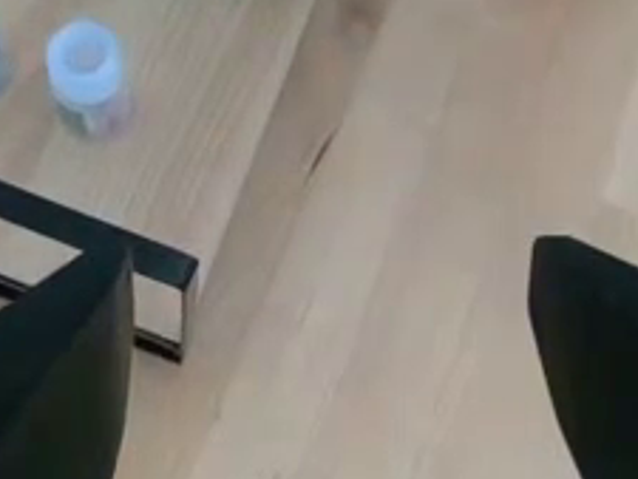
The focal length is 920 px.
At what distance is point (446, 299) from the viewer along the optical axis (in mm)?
474

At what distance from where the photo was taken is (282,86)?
1.619ft

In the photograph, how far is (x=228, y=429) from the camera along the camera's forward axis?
44.5 centimetres

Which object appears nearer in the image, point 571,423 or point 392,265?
point 571,423

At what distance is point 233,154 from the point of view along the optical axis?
43.4 cm

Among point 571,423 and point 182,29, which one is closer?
point 571,423

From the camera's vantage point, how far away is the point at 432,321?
0.470m

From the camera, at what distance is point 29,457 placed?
0.230 ft

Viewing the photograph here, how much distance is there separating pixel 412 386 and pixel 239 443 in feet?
0.291

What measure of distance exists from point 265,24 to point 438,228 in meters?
0.140

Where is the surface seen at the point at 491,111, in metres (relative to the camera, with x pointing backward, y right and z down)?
(-0.504, 0.095, -0.071)

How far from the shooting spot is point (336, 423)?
1.482 ft

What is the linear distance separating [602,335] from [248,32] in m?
0.382

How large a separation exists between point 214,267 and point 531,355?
0.542ft

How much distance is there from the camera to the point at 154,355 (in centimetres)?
44.9

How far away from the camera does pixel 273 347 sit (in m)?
0.458

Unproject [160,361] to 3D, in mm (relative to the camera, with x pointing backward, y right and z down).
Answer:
(-449, -78, 59)

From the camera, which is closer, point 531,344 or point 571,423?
point 571,423

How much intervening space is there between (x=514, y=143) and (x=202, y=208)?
0.598ft

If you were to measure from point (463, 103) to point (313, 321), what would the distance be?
14.8cm

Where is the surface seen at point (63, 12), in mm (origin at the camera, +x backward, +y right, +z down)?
(-442, -129, -115)
